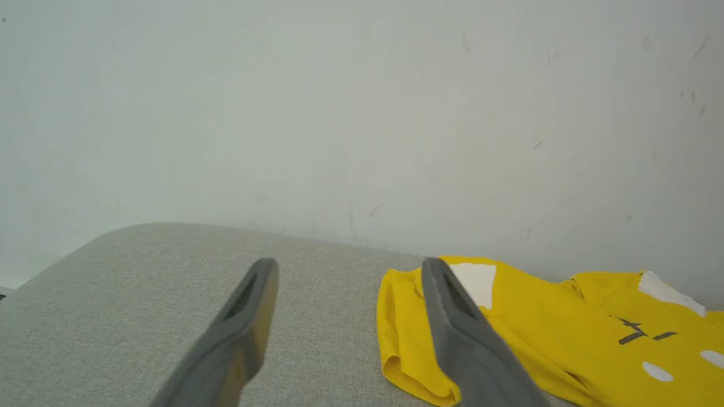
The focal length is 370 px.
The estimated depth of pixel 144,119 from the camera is 52.9 cm.
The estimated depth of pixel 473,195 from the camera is 51.9 cm.
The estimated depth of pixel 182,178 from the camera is 56.5 cm.
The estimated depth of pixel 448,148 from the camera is 49.5 cm.
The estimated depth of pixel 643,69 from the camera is 42.1 cm.
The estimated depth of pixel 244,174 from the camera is 55.0 cm.
